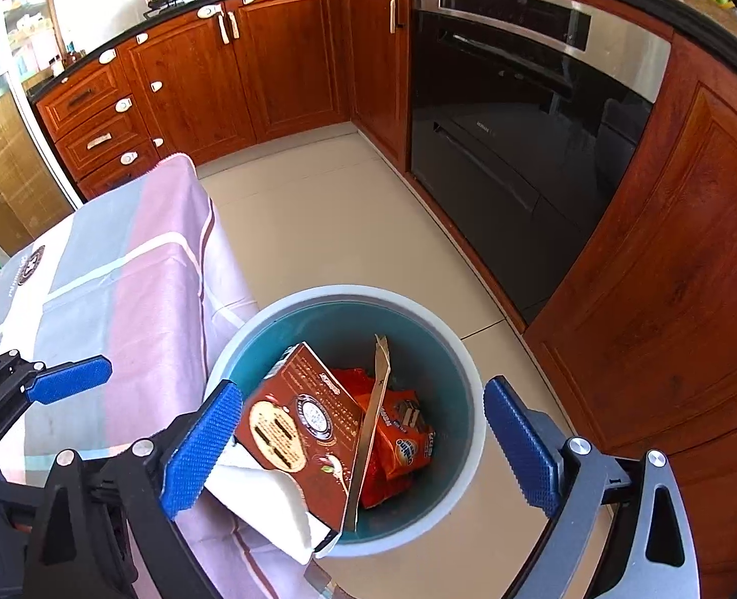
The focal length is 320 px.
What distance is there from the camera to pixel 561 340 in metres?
0.507

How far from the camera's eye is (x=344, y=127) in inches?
47.73

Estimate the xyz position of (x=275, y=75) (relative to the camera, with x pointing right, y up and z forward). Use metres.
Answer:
(-0.342, 0.832, 0.915)

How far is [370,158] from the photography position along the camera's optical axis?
45.23 inches

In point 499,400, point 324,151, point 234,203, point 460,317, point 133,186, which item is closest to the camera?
point 499,400

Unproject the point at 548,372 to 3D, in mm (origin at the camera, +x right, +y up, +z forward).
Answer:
(374, -151, 563)

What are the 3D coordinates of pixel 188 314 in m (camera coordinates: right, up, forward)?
(-0.158, -0.014, 0.244)

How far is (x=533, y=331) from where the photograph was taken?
0.585m

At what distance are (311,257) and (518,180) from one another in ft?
1.966

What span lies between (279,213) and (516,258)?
0.762 metres

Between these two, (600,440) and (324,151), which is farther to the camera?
(324,151)

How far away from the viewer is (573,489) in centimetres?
5.0

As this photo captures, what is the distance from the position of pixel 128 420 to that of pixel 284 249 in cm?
78.4

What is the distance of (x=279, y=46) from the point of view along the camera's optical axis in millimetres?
823

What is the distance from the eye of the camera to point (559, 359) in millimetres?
523

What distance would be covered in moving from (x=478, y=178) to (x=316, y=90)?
2.742 ft

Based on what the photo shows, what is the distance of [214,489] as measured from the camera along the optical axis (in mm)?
133

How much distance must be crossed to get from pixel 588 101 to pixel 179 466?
1.616ft

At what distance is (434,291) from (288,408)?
0.639 metres

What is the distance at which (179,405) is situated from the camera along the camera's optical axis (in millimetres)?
185

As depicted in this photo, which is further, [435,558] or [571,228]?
[435,558]

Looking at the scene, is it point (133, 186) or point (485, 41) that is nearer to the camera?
point (133, 186)

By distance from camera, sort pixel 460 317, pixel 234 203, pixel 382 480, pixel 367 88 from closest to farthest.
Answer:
pixel 382 480, pixel 460 317, pixel 367 88, pixel 234 203
